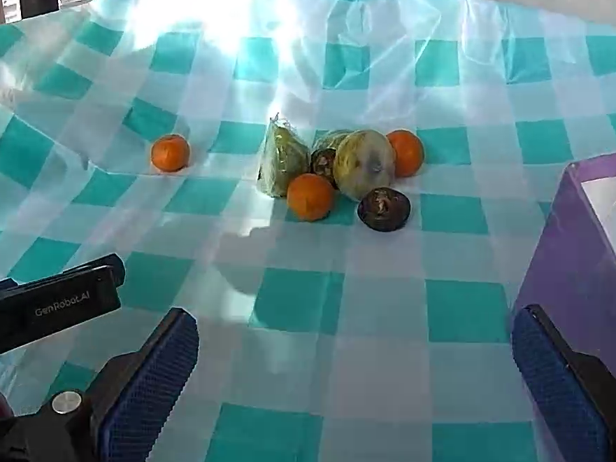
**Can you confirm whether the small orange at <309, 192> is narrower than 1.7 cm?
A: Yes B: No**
B: No

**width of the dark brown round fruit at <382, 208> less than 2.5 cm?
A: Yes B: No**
B: No

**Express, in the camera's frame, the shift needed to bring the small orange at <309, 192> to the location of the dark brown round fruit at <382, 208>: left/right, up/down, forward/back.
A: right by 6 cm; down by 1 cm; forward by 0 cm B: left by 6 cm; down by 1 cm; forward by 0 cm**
A: right by 6 cm; down by 1 cm; forward by 0 cm

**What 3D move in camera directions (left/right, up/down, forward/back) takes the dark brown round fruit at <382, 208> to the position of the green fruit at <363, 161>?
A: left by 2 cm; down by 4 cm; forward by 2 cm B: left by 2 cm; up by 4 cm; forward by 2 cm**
B: left by 2 cm; up by 4 cm; forward by 2 cm

